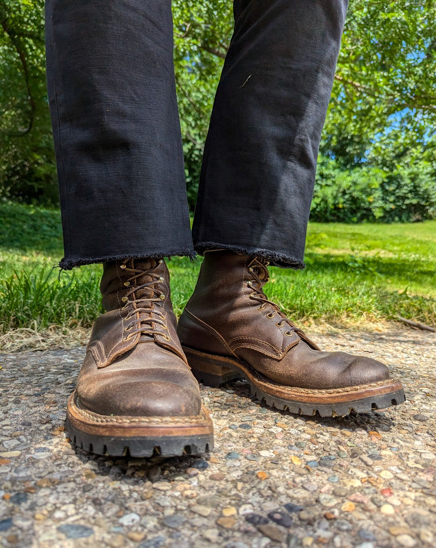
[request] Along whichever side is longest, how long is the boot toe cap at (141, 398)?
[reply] 95mm
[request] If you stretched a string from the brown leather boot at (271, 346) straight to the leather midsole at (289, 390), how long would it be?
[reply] 46mm
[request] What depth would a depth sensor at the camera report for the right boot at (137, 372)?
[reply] 607mm
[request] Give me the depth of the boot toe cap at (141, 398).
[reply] 574mm
